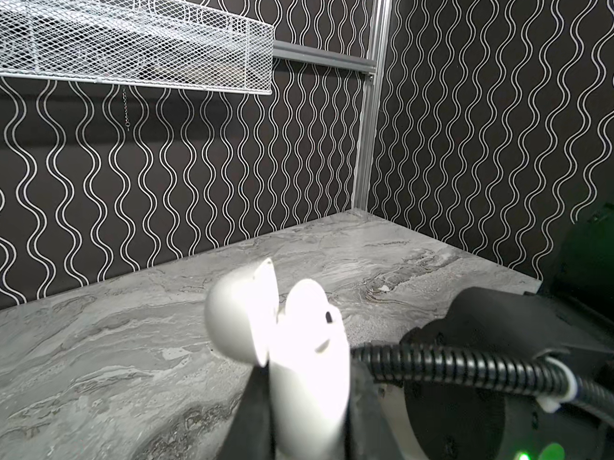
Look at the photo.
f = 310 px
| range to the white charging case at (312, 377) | 7 centimetres |
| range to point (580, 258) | 17 centimetres |
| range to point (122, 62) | 39 centimetres |
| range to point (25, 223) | 49 centimetres |
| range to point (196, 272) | 59 centimetres |
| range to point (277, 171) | 78 centimetres |
